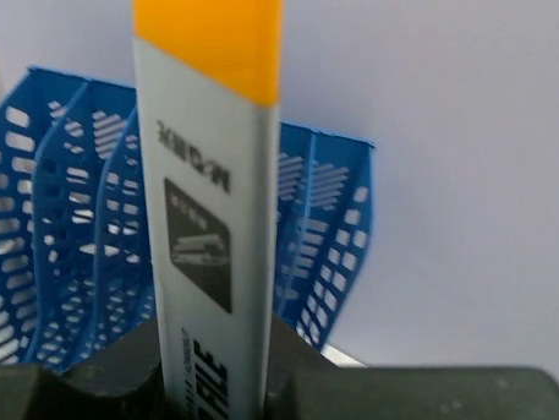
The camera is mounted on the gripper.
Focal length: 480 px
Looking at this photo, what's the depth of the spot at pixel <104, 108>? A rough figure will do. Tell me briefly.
From the lens, the spot at pixel <104, 108> is about 42 centimeters away.
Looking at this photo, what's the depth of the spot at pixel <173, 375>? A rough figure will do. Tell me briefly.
From the lens, the spot at pixel <173, 375> is about 7 centimeters away.
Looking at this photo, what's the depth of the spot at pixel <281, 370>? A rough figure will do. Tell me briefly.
From the lens, the spot at pixel <281, 370> is about 8 centimeters away.
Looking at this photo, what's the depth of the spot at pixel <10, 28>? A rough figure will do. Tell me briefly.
From the lens, the spot at pixel <10, 28> is about 58 centimeters away.
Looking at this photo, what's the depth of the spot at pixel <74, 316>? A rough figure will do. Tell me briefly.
From the lens, the spot at pixel <74, 316> is about 47 centimeters away.
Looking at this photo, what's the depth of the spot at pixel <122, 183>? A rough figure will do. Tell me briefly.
From the lens, the spot at pixel <122, 183> is about 38 centimeters away.
